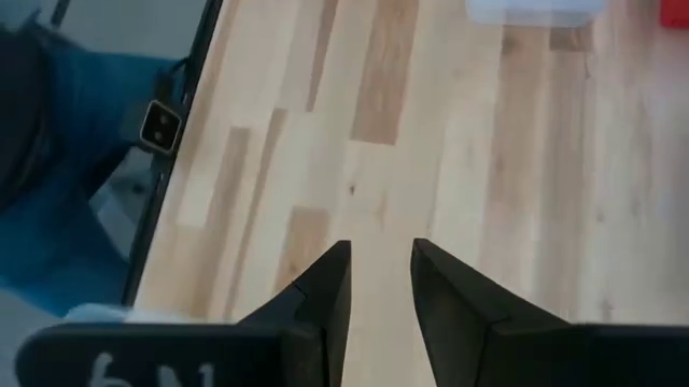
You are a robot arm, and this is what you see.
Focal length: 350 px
distance from camera to the surface at column 594, row 362: 3.6 cm
larger camera distance the surface at column 440, row 272 or the surface at column 160, row 95: the surface at column 160, row 95
the surface at column 460, row 165 z distance from camera: 33.2 cm
more distant: the surface at column 325, row 268 or the surface at column 503, row 32: the surface at column 503, row 32
the surface at column 468, row 371 depth: 6.6 cm
